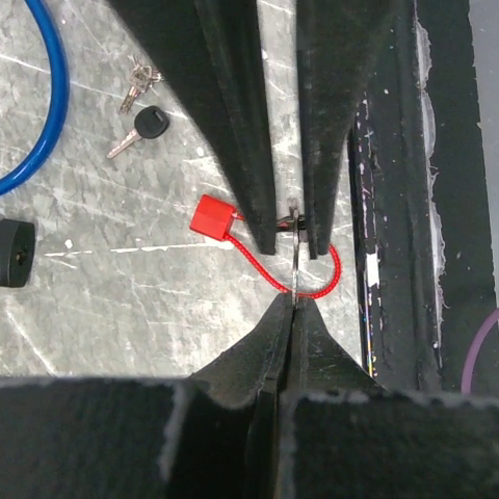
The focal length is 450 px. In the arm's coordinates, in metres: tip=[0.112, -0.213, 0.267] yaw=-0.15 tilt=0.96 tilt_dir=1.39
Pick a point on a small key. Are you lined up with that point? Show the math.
Small key: at (151, 120)
Spot straight below the gripper: (299, 293)
Offset right in the picture ≈ -0.134 m
Offset up in the picture ≈ 0.154 m
Picture right, in the arm's axes = (cos(yaw), sin(yaw)) = (cos(-0.15), sin(-0.15)) = (0.989, -0.149)
Picture up, in the arm's axes = (-sin(yaw), cos(yaw)) = (0.149, 0.989)
Move = offset right × picture right + offset up × picture up = -0.134 × (0.989, -0.149) + 0.154 × (0.149, 0.989) = (-0.110, 0.172) m
Target = tip + move = (0.112, -0.213) + (-0.110, 0.172) = (0.002, -0.041) m
Distance to move = √((-0.110)² + 0.172²) = 0.204 m
Lined up (within 0.02 m)? 0.204 ≥ 0.02, so no
